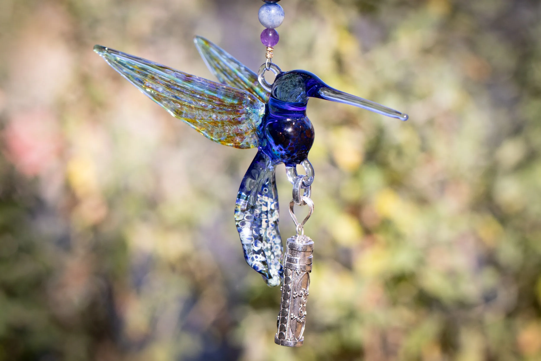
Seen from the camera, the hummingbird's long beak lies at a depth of 208 mm.
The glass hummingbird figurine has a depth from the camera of 220 mm.
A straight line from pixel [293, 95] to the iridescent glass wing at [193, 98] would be 29 mm long.
